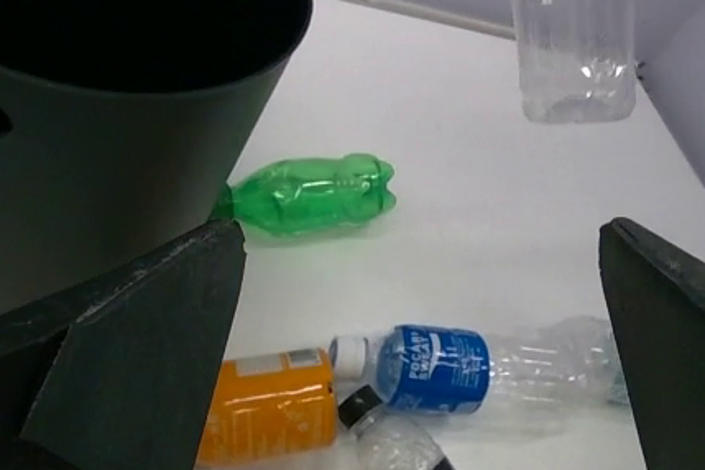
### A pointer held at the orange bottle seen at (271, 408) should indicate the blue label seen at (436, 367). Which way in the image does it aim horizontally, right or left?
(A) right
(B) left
(A) right

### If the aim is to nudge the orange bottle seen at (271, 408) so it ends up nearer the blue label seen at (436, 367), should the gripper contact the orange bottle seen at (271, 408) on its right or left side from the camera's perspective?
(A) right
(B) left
(B) left

